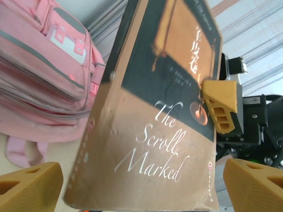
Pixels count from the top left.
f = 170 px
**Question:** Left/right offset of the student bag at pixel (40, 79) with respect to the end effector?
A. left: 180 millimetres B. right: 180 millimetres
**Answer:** A. left: 180 millimetres

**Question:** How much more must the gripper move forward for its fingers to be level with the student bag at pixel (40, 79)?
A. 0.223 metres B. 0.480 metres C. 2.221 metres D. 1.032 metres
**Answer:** A. 0.223 metres

